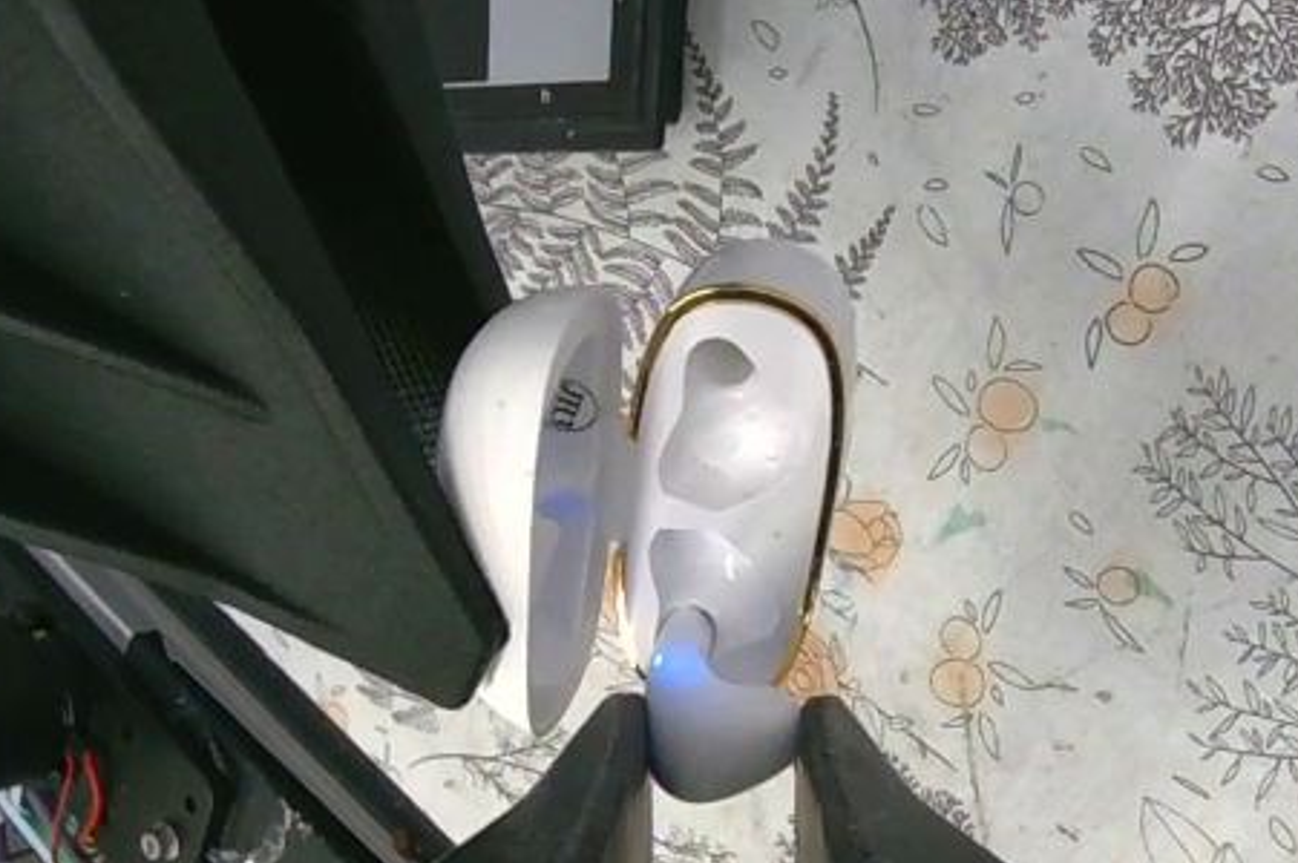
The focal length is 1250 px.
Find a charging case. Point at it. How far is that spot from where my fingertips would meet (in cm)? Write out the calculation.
Where the fingertips would meet: pixel (724, 717), depth ≈ 14.9 cm
Charging case: pixel (663, 493), depth ≈ 13.8 cm
Ahead = object depth - fingertip depth = 13.8 - 14.9 = -1.1 cm
Right of the fingertips ≈ -0.7 cm
Down from the fingertips ≈ -2.6 cm
Distance = √(ahead² + right² + down²) = √((-1.1)² + (-0.7)² + (-2.6)²) = 2.9 cm
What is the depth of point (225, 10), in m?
0.13
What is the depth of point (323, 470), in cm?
11.9
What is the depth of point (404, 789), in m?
0.38
